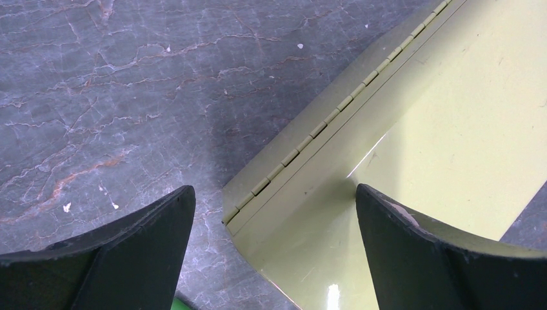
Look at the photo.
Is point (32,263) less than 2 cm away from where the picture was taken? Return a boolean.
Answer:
false
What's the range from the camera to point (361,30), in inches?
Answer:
14.5 in
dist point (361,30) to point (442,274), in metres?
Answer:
0.362 m
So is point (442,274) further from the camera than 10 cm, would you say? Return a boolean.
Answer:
false
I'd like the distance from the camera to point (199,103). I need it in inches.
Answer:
12.8 in
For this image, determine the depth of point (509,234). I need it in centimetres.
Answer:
42.2 cm
